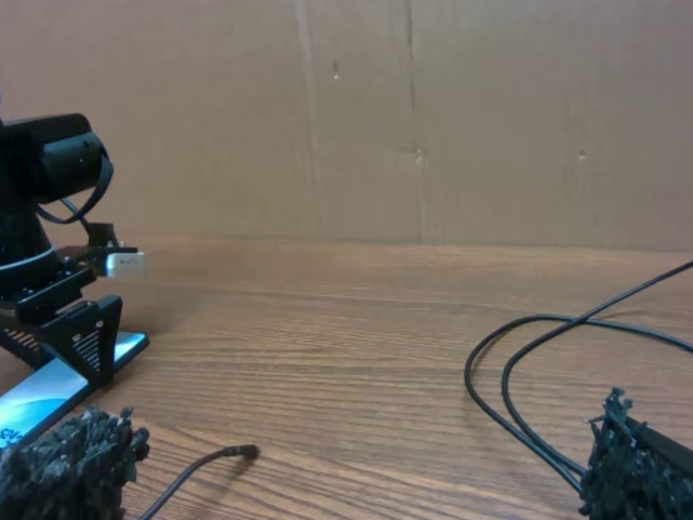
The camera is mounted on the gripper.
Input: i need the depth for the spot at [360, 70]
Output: 599 mm, roughly.
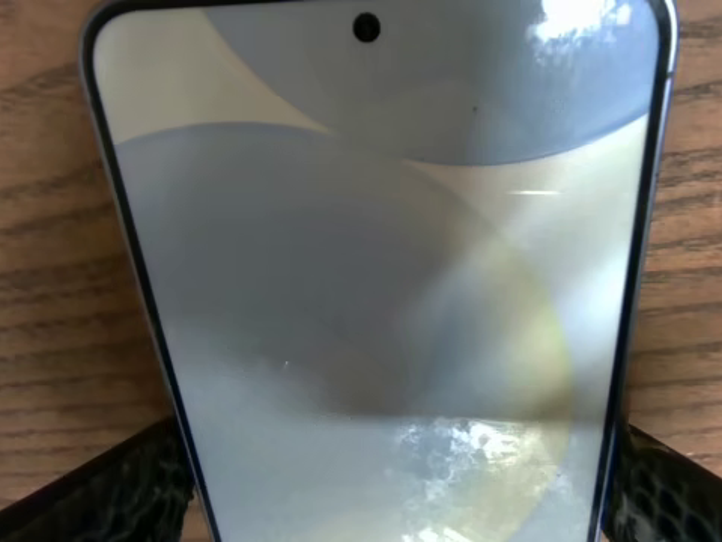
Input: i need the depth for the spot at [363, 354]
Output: 78 mm, roughly.
